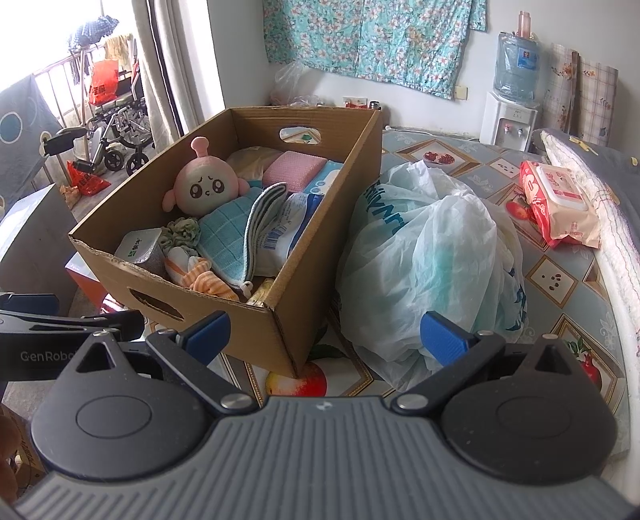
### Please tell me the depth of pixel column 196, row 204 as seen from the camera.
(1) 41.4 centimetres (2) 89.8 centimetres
1

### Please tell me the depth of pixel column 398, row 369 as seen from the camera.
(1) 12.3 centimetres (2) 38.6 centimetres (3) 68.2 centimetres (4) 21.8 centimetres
4

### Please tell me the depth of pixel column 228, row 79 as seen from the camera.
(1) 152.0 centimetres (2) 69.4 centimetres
1

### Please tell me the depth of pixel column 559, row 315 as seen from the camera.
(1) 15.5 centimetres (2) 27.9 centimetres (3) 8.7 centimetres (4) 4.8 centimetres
2

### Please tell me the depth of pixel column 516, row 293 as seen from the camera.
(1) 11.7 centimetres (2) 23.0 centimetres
2

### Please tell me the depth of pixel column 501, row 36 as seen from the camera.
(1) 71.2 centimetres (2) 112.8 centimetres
2

